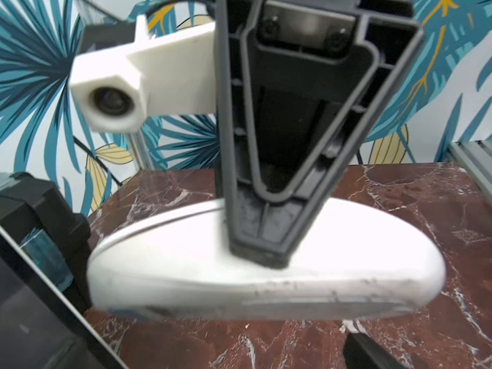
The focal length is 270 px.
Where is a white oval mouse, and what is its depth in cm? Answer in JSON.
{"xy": [189, 261], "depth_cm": 7.0}
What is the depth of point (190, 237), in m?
0.07
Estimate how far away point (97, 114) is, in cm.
14.0
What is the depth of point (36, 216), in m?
0.30
